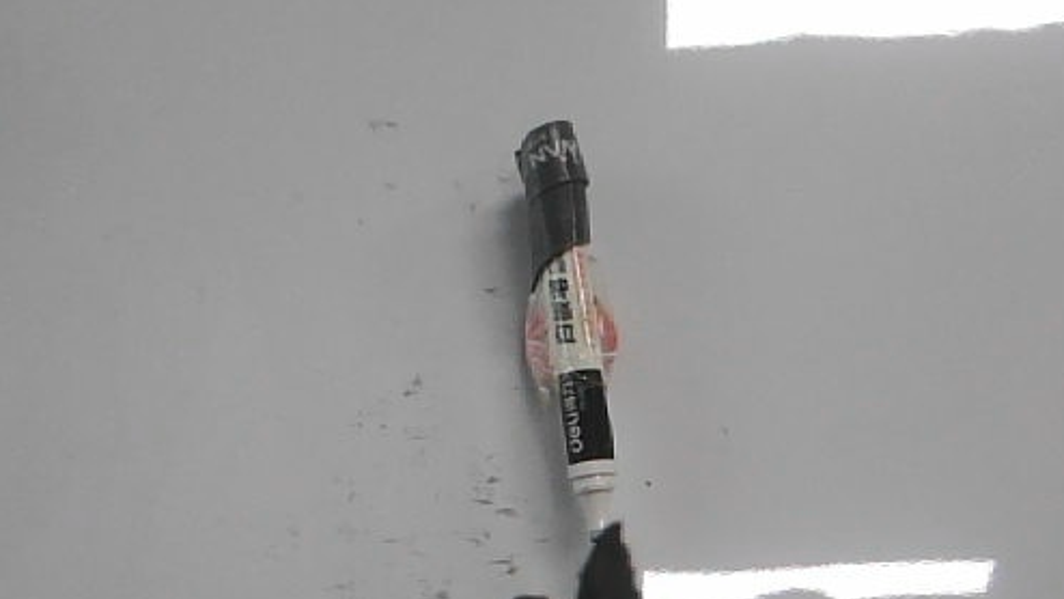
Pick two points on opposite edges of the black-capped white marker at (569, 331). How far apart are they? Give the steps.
Physical size ≈ 11.7 cm
Edges: (560, 121), (577, 495)
Apparent size = √((577 - 560)² + (495 - 121)²) = 374 px
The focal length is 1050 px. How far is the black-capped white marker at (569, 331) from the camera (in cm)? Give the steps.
Depth = focal length · physical size / apparent size = 1050 · 11.7 / 374 = 32.8 cm
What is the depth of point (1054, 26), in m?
0.369
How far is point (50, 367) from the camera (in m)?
0.342
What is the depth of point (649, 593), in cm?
33.3
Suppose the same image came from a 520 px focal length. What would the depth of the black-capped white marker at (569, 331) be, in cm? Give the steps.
Depth = focal length · physical size / apparent size = 520 · 11.7 / 374 = 16.3 cm
